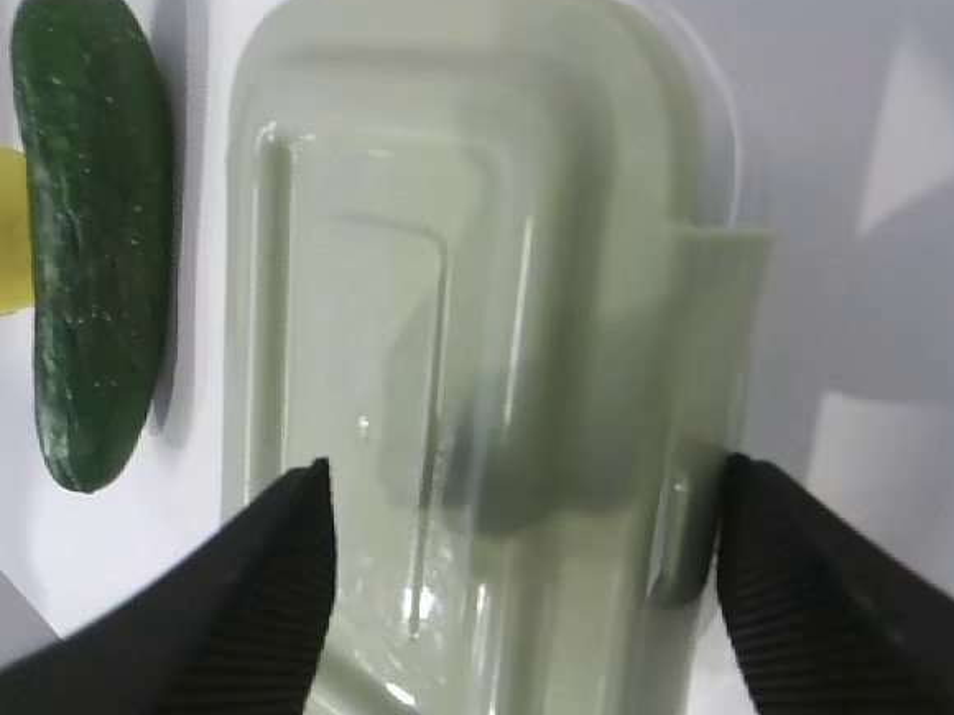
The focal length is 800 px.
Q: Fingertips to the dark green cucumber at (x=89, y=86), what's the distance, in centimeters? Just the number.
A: 21.0
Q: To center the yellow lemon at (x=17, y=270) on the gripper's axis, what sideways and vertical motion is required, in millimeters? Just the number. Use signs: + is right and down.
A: (-198, 35)
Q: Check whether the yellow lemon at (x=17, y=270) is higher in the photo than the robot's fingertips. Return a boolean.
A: True
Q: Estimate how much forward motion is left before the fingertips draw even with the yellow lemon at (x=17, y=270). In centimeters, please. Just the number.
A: 21.4
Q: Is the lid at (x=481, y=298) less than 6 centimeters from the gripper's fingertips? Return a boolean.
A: True
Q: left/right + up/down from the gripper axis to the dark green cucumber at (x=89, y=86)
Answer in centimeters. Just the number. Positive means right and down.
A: (-12.8, -4.2)
